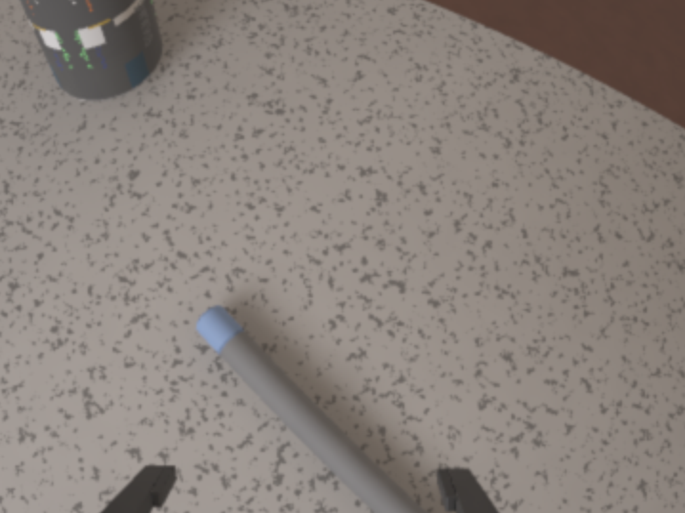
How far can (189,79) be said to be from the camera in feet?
0.840

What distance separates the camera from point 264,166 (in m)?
0.240

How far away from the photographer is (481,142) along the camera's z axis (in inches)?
10.00

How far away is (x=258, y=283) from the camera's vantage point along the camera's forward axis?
0.221 meters

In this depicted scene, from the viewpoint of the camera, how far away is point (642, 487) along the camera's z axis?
19.9 centimetres

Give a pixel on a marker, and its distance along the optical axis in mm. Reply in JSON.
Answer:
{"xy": [331, 443], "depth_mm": 188}

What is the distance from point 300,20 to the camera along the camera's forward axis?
10.82 inches

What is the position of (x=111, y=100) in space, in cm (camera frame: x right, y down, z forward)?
(-10.4, -7.1, 24.9)

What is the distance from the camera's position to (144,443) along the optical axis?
194mm

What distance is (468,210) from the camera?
24.0cm

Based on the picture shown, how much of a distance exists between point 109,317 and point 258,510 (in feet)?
0.292

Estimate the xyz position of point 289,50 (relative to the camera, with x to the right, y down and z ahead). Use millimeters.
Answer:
(-25, -96, 266)
